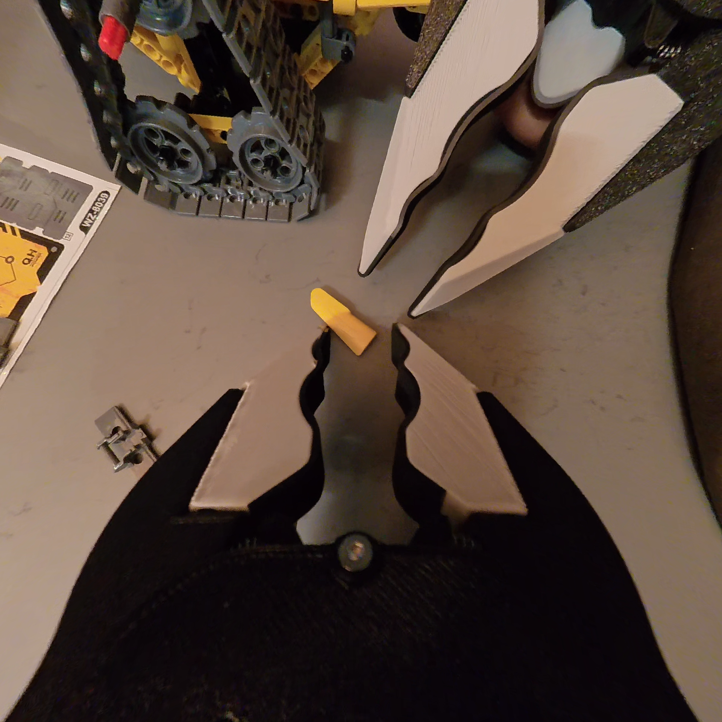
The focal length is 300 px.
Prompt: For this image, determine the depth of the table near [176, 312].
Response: Close to 15.4 cm.

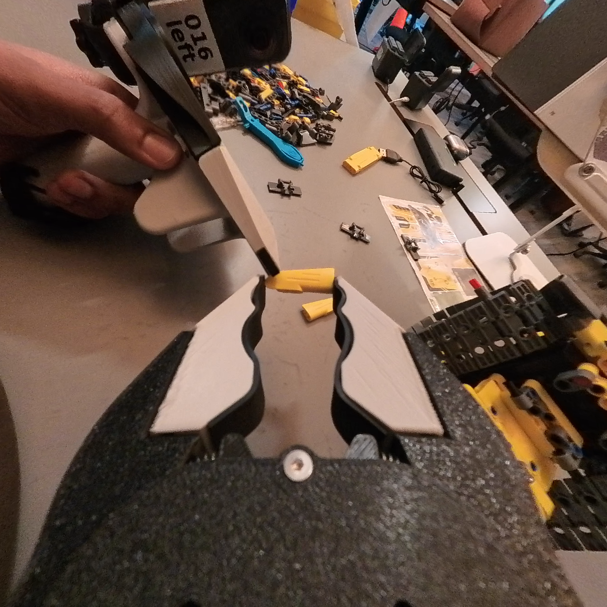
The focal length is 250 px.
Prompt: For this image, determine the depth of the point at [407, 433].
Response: Close to 6.2 cm.

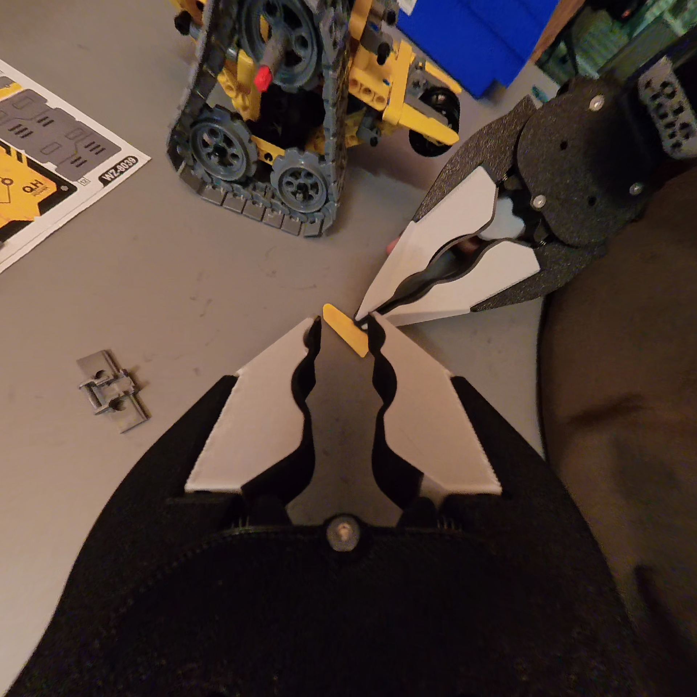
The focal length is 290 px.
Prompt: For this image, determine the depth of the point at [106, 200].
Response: Close to 15.7 cm.

